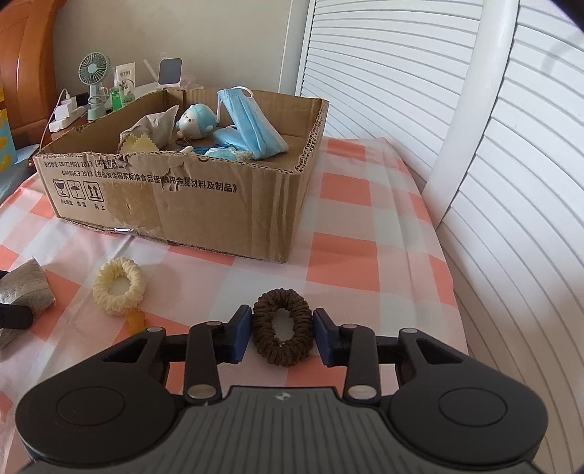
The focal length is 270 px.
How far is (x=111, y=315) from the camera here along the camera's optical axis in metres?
0.153

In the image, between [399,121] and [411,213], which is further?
[399,121]

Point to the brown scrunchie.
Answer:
(283, 325)

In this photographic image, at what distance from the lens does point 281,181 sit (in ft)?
0.492

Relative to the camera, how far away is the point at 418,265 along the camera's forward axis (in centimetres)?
21.7

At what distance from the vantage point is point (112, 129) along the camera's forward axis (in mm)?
267

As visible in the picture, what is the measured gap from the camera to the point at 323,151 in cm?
36.0

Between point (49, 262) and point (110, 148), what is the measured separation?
6.65 inches

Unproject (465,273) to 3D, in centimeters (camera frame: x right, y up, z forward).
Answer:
(21.8, -2.7, 27.2)

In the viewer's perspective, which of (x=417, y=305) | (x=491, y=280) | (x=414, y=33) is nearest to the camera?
(x=417, y=305)

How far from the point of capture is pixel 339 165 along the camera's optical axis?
33.5cm

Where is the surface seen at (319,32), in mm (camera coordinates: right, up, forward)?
(112, 666, 629)

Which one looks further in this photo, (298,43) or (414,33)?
(298,43)

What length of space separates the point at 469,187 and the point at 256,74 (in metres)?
0.861

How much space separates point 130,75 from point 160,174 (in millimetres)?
617

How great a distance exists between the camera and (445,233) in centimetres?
30.2

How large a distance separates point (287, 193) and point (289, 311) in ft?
0.222

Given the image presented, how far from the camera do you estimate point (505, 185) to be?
0.665 ft
